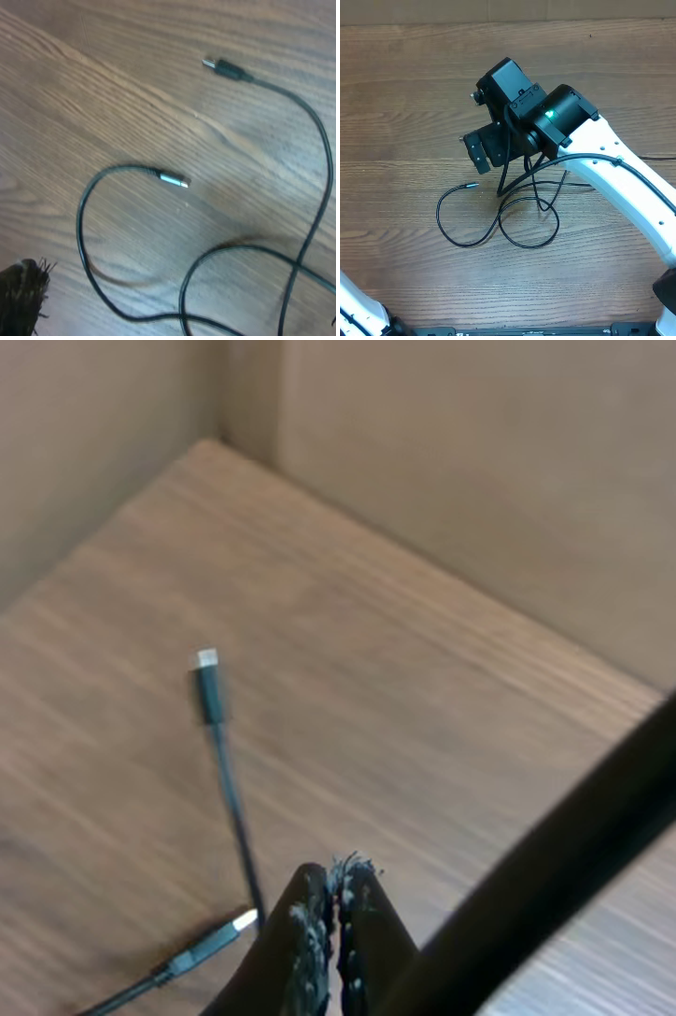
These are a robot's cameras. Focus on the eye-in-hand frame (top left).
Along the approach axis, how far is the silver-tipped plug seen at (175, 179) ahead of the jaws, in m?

0.195 meters

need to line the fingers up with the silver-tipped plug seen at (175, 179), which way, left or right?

left

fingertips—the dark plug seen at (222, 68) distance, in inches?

9.2 inches

